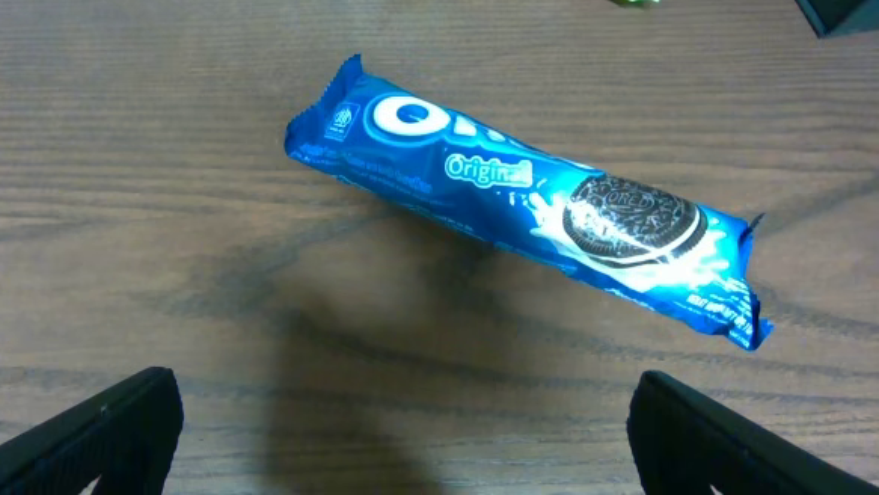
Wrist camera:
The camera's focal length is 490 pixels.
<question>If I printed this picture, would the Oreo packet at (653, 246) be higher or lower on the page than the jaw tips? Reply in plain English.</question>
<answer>The Oreo packet at (653, 246) is higher in the picture.</answer>
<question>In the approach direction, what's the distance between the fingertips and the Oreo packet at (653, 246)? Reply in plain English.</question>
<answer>Approximately 75 mm.</answer>
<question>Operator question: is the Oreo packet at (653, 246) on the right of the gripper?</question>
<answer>yep</answer>
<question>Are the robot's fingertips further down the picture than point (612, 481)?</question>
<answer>Nope.</answer>
